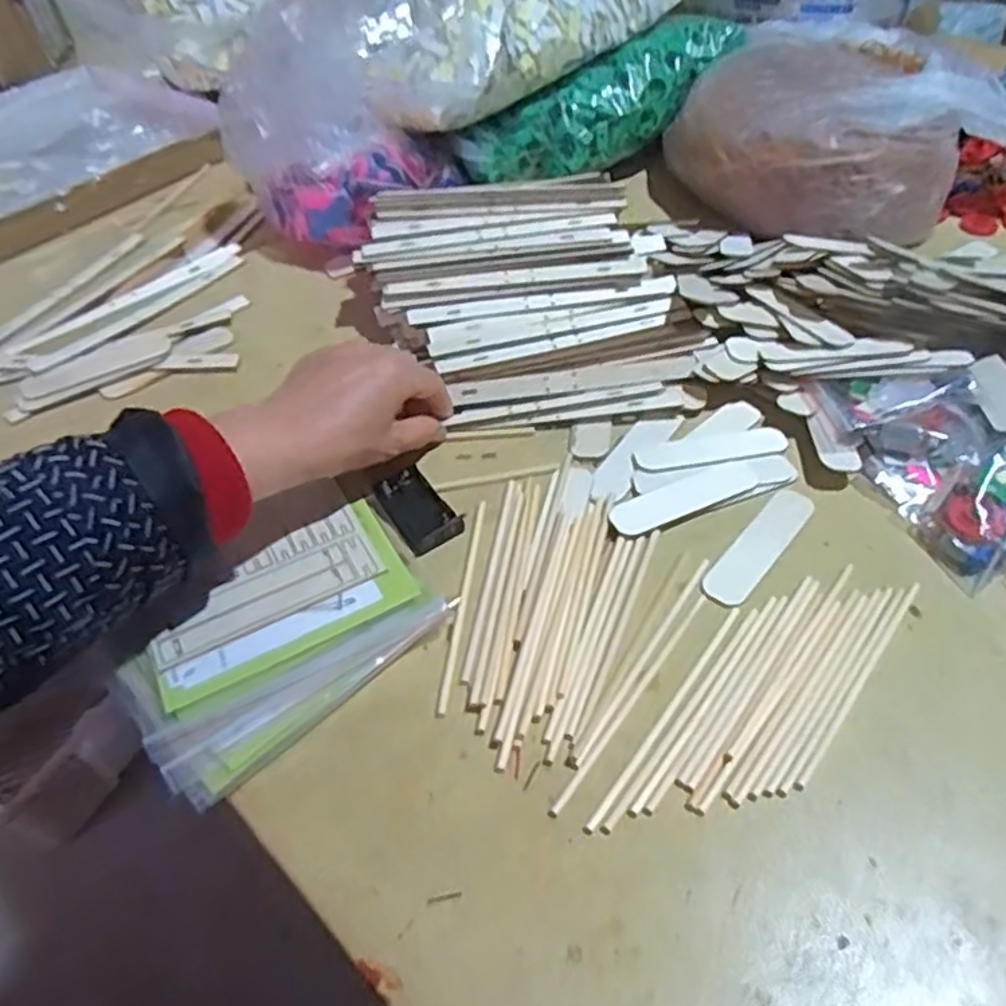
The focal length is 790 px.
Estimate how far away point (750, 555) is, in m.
0.482
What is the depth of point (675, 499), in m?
0.500
